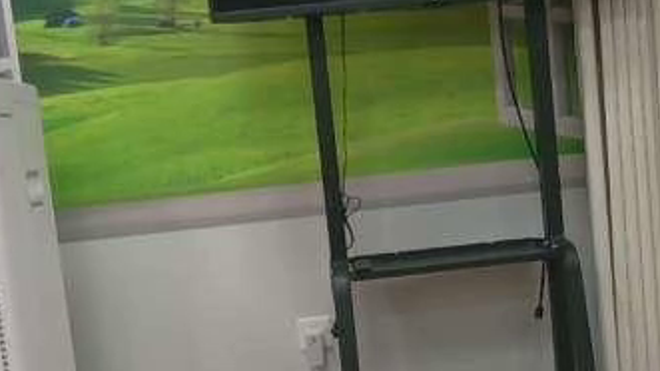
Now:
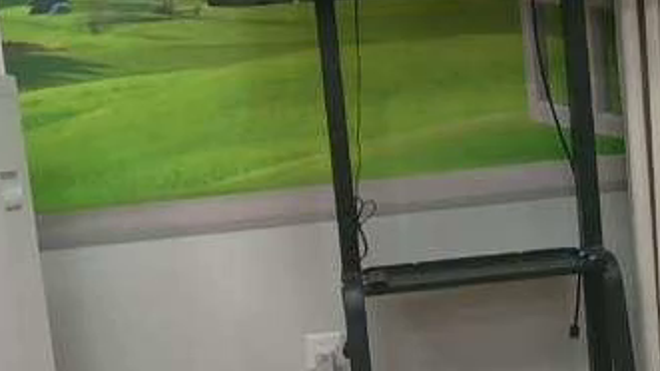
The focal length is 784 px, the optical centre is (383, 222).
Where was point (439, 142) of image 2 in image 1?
[418, 143]
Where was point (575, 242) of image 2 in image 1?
[539, 232]
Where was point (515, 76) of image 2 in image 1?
[486, 83]
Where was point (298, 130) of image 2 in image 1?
[290, 132]
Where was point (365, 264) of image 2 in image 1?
[351, 253]
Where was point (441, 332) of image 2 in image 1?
[420, 315]
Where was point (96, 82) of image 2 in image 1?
[105, 89]
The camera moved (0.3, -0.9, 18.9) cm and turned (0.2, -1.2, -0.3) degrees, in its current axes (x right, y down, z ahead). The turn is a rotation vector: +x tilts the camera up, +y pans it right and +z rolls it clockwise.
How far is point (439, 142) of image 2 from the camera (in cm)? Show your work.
Match in image 1: (418, 143)
Lens distortion: small
With the camera's turn undone = (418, 143) rotated by (-0.2, 1.2, 0.3) degrees = (435, 146)
Disparity in x = 435 - 439 = -4 px, too small to triangulate
Estimated depth ~ 177.5 cm
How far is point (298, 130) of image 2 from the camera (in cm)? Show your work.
Match in image 1: (290, 132)
Lens distortion: small
With the camera's turn undone = (290, 132) rotated by (-0.2, 1.2, 0.3) degrees = (307, 135)
Disparity in x = 307 - 298 = 9 px, too small to triangulate
Estimated depth ~ 177.3 cm
